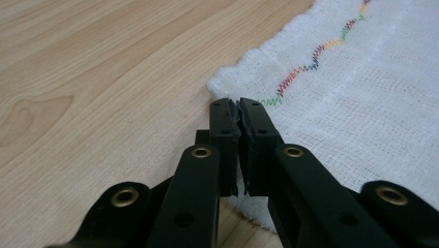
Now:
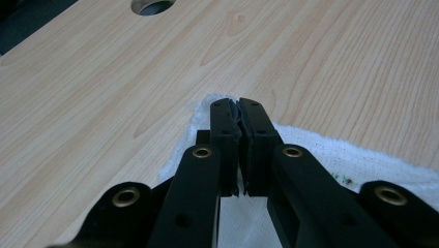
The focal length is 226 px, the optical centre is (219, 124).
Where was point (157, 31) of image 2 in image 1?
out of view
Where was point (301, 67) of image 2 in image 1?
out of view
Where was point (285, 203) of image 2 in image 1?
on the gripper
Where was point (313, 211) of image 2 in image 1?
on the gripper
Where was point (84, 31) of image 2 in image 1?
out of view
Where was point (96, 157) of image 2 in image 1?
out of view
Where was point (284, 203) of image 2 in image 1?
on the gripper
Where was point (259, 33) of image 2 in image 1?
out of view
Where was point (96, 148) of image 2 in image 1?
out of view
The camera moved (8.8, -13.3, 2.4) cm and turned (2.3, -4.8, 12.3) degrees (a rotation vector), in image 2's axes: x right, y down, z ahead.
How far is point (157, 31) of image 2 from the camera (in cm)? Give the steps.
Same point in image 1: out of view, so can't triangulate
Estimated depth ≈ 20.9 cm
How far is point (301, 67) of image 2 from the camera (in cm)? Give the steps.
Same point in image 1: out of view, so can't triangulate
Estimated depth ≈ 16.9 cm
